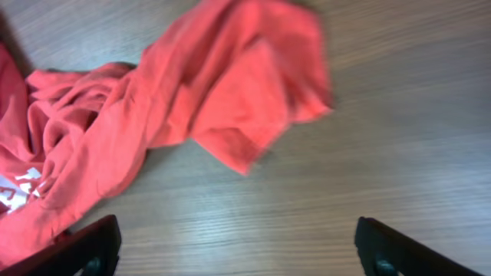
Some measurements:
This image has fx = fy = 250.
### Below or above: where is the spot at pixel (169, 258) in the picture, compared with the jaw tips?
below

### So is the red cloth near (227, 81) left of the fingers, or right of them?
left

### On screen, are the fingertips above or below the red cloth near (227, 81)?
below

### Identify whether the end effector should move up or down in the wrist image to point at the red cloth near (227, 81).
up

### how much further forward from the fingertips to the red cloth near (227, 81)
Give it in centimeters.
~13.0 cm

